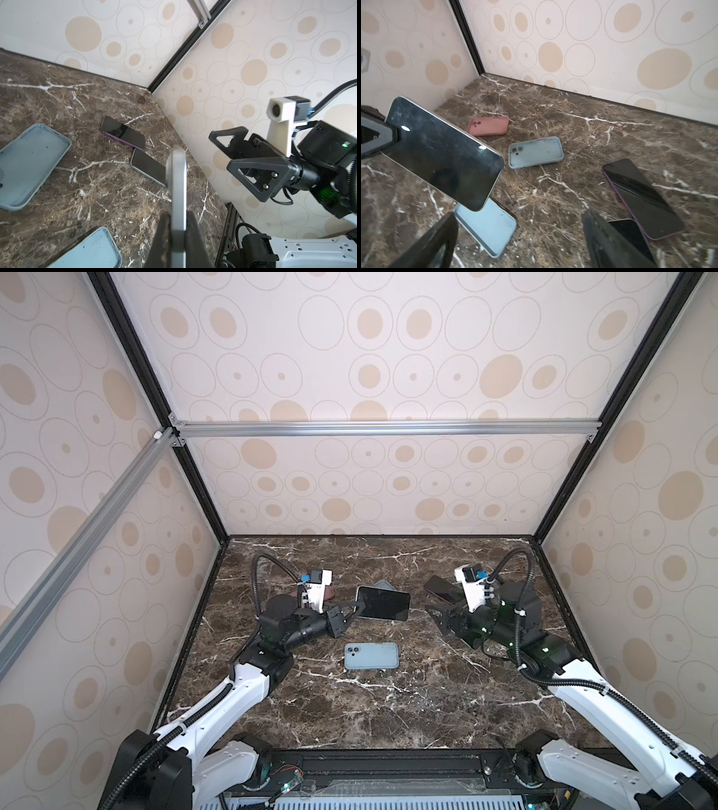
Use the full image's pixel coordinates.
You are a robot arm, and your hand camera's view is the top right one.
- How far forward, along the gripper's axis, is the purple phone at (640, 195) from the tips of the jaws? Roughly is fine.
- 15 centimetres
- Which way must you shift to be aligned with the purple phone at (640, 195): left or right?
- right
